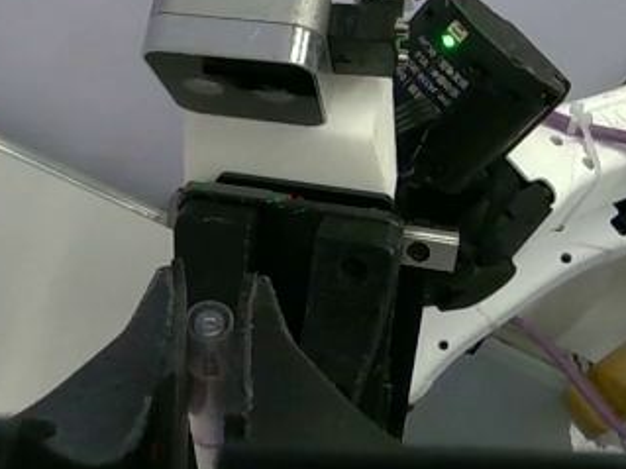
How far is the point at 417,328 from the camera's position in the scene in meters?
0.233

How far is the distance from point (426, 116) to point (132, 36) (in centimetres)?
50.9

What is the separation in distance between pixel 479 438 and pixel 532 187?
1.779 ft

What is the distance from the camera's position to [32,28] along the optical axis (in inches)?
27.36

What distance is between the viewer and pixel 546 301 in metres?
1.060

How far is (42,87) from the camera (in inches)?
28.93

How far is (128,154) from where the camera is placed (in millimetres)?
790

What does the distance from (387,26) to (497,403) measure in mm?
793

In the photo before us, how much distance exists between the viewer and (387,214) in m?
0.206

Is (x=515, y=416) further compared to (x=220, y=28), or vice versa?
(x=515, y=416)

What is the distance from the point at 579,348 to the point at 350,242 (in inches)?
37.83

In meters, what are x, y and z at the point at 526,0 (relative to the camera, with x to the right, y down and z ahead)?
(0.195, -0.215, 0.710)

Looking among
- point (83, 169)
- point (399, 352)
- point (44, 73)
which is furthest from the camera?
point (83, 169)

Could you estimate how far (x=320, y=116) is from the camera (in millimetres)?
197

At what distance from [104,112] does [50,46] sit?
0.086 meters

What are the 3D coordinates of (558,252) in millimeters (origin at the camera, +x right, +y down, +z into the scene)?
(160, 11, 519)

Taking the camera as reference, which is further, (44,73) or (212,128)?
(44,73)

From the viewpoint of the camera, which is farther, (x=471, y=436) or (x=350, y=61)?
(x=471, y=436)

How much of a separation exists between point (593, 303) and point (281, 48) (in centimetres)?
96.1

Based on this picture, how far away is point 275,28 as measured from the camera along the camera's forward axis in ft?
0.566

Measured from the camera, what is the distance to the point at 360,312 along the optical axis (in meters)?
0.195

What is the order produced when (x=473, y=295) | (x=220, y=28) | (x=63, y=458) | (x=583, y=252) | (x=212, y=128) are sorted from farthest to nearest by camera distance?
(x=583, y=252) > (x=473, y=295) > (x=212, y=128) > (x=220, y=28) > (x=63, y=458)

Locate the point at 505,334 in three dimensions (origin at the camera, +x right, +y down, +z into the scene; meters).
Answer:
(0.244, 0.127, 1.008)
